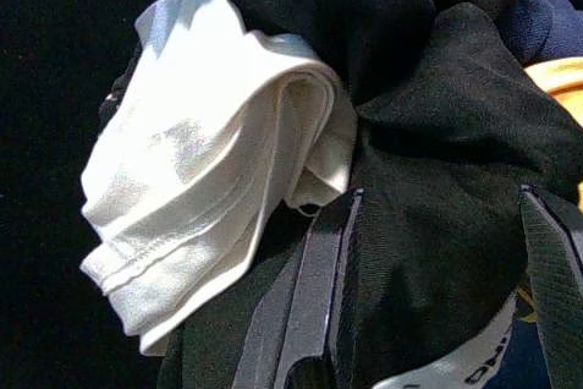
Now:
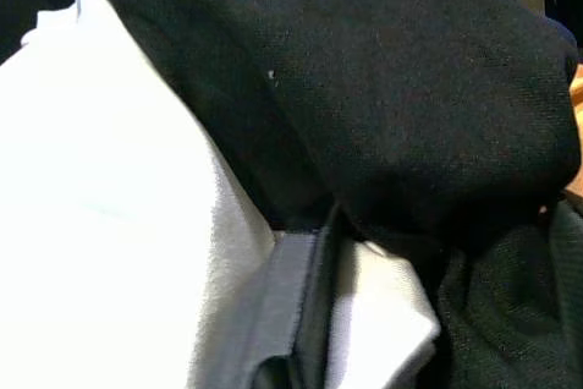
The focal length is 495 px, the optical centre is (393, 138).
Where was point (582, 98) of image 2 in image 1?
out of view
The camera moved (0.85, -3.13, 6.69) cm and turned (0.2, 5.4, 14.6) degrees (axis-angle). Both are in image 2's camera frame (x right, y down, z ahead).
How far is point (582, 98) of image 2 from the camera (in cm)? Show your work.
In image 1: out of view, so can't triangulate
Estimated depth: about 15.8 cm
